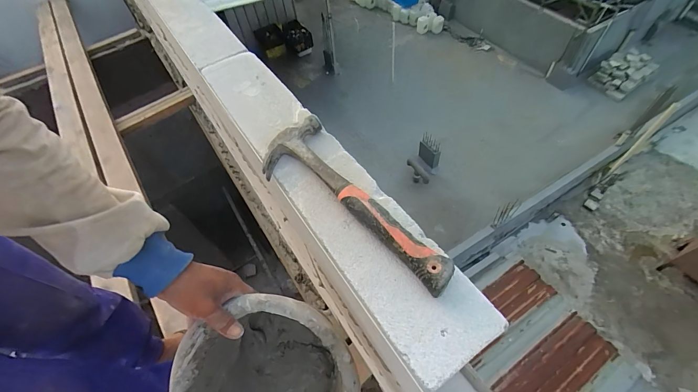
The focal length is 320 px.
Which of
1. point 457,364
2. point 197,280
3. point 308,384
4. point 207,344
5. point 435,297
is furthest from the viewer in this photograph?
point 308,384

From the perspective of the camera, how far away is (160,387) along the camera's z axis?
2.330 feet

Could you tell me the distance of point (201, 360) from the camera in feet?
1.483

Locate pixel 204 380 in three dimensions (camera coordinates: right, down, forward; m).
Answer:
(-0.210, 0.270, 0.467)

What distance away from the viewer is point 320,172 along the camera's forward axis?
1.277ft

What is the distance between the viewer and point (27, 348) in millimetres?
536

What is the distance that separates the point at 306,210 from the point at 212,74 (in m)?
0.338

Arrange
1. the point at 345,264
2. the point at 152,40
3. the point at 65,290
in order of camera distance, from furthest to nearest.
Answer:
the point at 152,40 > the point at 65,290 > the point at 345,264

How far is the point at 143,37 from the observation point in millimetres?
2191

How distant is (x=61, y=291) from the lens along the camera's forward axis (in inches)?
22.64

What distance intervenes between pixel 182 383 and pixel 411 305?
0.344 metres

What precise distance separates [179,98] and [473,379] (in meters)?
1.832

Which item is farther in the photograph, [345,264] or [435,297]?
[345,264]

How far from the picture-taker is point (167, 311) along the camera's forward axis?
0.996 meters

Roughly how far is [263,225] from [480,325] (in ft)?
3.856

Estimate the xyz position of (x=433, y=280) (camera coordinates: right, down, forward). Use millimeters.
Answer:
(78, 78, 296)

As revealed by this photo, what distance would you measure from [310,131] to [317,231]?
150 mm

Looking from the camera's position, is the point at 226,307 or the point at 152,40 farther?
the point at 152,40

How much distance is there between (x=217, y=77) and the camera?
545 millimetres

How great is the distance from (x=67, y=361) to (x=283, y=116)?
1.970ft

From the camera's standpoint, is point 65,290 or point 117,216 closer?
point 117,216

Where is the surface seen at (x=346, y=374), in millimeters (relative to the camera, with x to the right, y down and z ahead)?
(-3, 225, 404)

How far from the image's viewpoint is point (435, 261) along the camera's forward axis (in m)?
0.302
